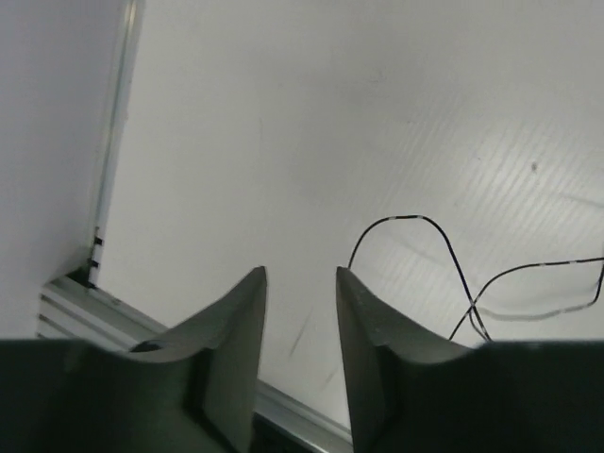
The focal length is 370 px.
Please report the distance between the lens and point (547, 310).
(A) 509mm
(B) 1030mm
(C) 252mm

(C)

Which has the lower depth value, point (423, 24) or point (317, 123)?
(A) point (423, 24)
(B) point (317, 123)

(A)

From where this photo was taken, how far away is point (185, 392)?
(A) 53mm
(B) 37mm

(A)

Point (211, 198) vs point (237, 288): is the first one nearer the camera?
(A) No
(B) Yes

(A)

So how far away from us is point (84, 19) in this picture?
(A) 313mm
(B) 487mm

(A)

Estimate how far point (547, 310) lies from point (237, 288) in the physical scene.
(A) 27mm
(B) 241mm
(C) 57mm
(D) 117mm

(B)

